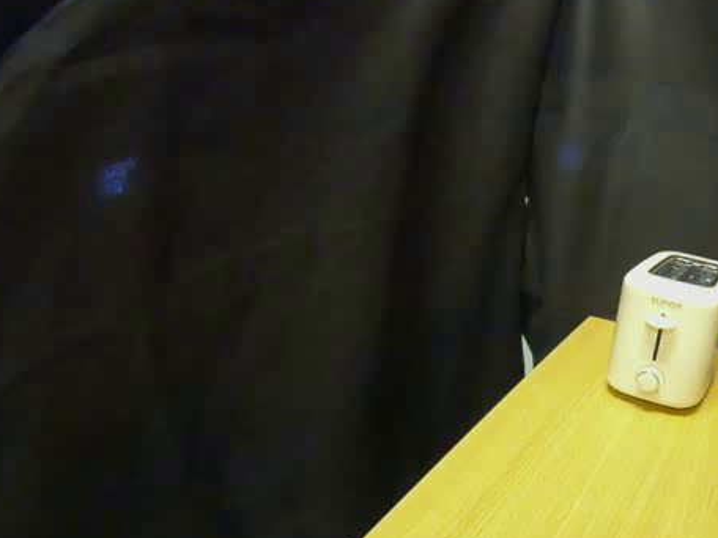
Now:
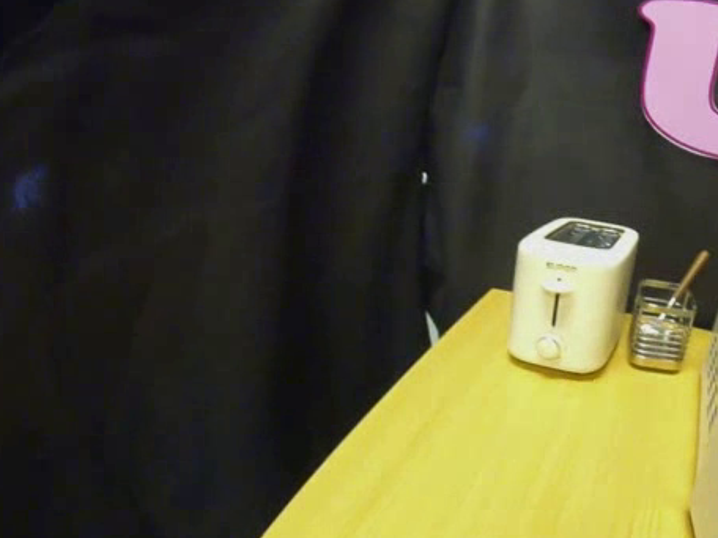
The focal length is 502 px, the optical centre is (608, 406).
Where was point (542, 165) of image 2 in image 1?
[643, 196]
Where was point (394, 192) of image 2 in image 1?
[496, 216]
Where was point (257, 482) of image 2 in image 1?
[344, 489]
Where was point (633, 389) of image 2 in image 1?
out of view
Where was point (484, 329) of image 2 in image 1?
[582, 358]
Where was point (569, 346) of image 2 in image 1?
[667, 381]
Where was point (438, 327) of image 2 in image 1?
[535, 353]
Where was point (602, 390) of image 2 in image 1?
[697, 426]
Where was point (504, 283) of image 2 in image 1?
[604, 313]
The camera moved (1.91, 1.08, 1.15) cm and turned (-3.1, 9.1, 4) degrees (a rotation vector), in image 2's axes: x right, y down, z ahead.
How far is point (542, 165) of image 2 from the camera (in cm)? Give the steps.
Same point in image 1: (643, 196)
Lens distortion: too large to triangulate
Depth by eye: about 67.8 cm
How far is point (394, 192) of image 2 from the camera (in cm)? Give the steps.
Same point in image 1: (496, 216)
Lens distortion: too large to triangulate
Depth by eye: about 62.9 cm
